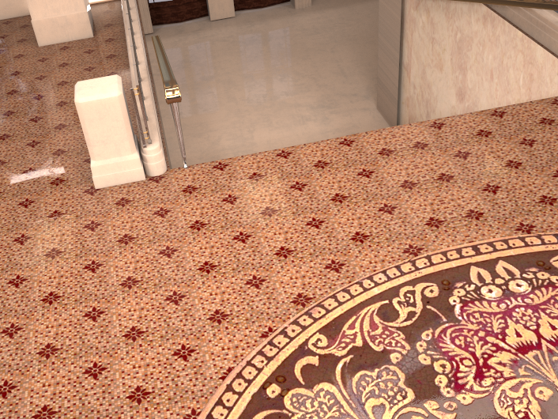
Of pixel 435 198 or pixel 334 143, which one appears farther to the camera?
pixel 334 143

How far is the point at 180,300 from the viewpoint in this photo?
472 cm

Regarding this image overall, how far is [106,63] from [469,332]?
5.65 metres

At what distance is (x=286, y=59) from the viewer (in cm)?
1541

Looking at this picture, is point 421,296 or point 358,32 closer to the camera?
point 421,296

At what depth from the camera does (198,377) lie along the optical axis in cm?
412

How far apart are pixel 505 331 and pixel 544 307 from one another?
34 centimetres

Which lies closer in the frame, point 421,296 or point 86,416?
point 86,416

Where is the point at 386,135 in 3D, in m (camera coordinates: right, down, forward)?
(0.95, -0.64, 6.33)

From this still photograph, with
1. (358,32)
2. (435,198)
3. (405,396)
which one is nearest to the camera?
(405,396)

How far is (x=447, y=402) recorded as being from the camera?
3.85 metres

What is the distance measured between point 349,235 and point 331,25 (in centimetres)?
1241

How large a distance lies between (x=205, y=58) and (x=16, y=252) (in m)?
11.2

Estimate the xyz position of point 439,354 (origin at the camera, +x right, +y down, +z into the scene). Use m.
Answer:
(0.96, 0.87, 4.15)

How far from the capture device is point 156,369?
13.8 feet

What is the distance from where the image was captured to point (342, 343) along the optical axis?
169 inches

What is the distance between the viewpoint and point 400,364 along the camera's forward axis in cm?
411

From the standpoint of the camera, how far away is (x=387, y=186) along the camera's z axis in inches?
223

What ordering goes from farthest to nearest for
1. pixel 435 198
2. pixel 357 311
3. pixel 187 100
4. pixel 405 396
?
pixel 187 100 → pixel 435 198 → pixel 357 311 → pixel 405 396

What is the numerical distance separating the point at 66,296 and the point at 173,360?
109 centimetres

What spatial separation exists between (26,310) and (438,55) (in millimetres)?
7339

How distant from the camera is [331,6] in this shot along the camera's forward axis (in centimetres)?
1776

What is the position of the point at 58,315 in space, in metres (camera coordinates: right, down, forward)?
(-1.52, 0.73, 4.68)
